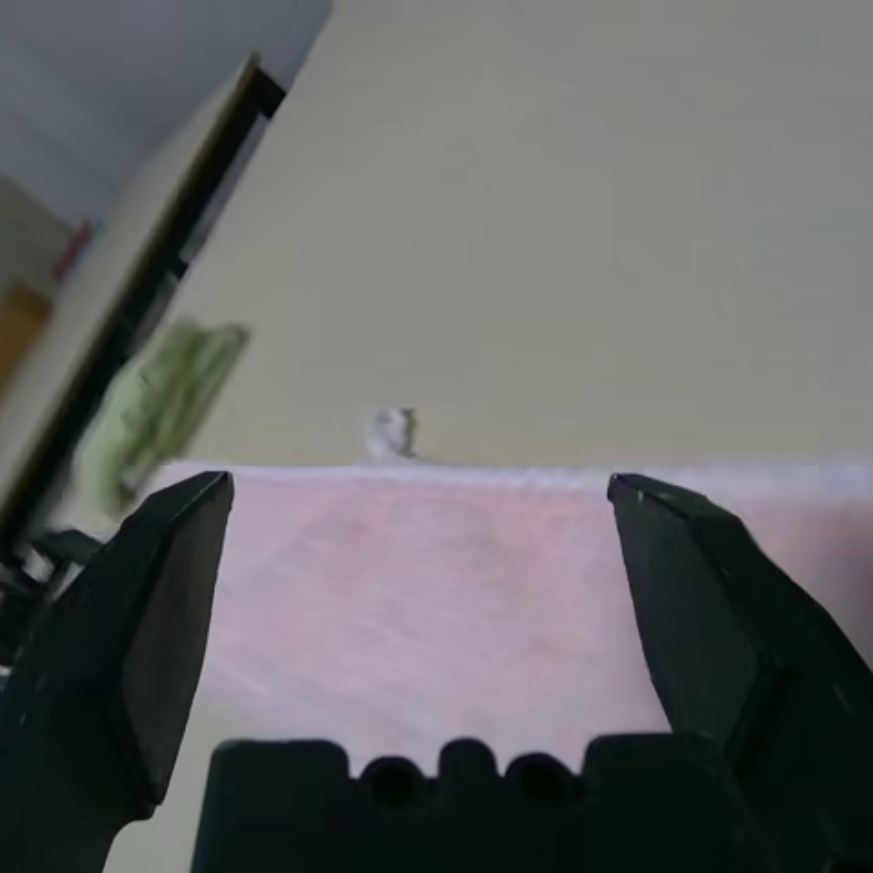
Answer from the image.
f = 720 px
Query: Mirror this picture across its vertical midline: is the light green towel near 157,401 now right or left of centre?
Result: right
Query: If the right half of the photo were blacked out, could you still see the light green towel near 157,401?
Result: yes
